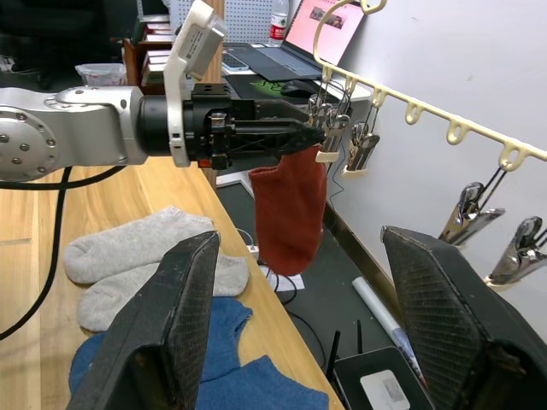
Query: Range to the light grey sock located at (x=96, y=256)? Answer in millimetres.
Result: About 385 millimetres.
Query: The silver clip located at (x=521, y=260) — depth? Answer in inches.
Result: About 8.8 inches.
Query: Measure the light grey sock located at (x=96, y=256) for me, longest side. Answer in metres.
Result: About 0.185 metres.
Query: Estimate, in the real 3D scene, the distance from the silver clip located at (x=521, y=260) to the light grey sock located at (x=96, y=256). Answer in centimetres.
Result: About 40.9 centimetres.
